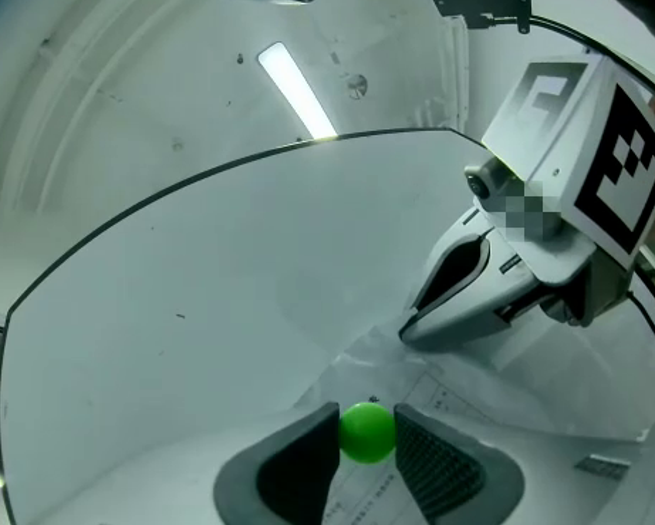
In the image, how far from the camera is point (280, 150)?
398mm

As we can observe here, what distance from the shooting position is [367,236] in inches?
9.19

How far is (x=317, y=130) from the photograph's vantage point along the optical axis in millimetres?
1678

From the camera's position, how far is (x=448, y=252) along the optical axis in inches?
5.62

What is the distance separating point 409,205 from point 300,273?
0.177 meters

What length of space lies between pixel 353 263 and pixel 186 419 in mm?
191

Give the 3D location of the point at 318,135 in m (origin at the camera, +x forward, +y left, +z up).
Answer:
(1.719, 0.095, 1.052)

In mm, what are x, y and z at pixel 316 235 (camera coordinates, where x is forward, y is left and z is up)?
(237, 13, 29)

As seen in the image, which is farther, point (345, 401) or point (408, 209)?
point (408, 209)

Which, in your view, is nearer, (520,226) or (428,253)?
(520,226)

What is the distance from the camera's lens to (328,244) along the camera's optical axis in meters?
0.227

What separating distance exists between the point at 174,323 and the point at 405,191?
32.2 cm

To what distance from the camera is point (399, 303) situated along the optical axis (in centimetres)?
17.6

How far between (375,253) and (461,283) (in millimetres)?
108

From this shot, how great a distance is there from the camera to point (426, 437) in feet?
0.205

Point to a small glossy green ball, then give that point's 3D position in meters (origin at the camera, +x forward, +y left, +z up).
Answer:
[368, 434], at (0.091, -0.019, -0.092)

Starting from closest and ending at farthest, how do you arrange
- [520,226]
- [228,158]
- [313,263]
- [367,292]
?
1. [520,226]
2. [367,292]
3. [313,263]
4. [228,158]

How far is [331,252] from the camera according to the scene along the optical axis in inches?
8.65
